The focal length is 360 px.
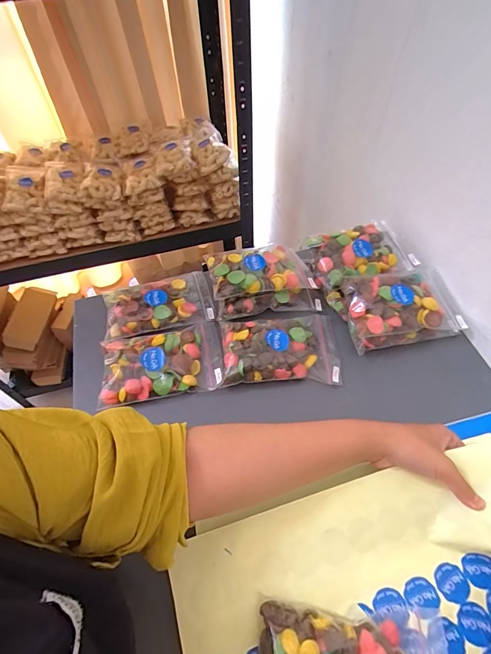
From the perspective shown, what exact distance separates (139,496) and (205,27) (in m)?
1.06

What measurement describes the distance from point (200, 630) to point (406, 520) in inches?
8.07

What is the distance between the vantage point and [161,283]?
1.708ft

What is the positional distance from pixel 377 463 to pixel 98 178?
31.75 inches

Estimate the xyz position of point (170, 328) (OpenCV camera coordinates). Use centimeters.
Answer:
(-10.0, 0.2, 48.2)

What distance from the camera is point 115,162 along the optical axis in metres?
0.90

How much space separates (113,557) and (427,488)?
28.4cm

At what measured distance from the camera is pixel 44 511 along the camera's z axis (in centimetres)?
21.5

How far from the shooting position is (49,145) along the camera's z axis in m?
0.92

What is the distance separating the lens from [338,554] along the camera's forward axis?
0.33 metres

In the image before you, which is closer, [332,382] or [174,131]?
[332,382]

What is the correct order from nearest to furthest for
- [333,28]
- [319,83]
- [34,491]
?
1. [34,491]
2. [333,28]
3. [319,83]

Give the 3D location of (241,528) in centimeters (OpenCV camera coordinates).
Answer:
(-0.3, 18.3, 32.9)

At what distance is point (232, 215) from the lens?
3.126ft

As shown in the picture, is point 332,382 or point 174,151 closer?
point 332,382

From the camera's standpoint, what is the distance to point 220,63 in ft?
3.15

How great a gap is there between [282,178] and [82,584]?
1.11 m

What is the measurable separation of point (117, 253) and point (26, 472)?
81.0 centimetres

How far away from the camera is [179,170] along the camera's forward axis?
0.83m

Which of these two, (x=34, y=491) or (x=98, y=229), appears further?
(x=98, y=229)

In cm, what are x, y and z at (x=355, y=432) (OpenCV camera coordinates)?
(9.9, 9.4, 32.4)

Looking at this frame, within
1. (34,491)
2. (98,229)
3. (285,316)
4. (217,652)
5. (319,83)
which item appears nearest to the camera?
(34,491)

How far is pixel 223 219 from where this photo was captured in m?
0.95
